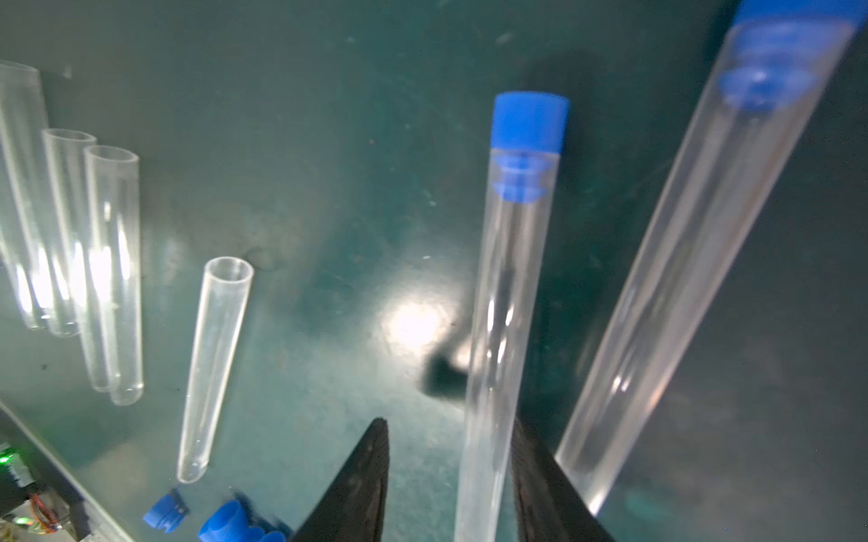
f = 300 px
You're trying to reach the blue stopper located at <529, 125>. Move left or right? Format: JSON
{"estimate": "right"}
Given the wrist camera frame, should the end effector be moved up or down to point directly at the blue stopper located at <529, 125>? Format: JSON
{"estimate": "up"}
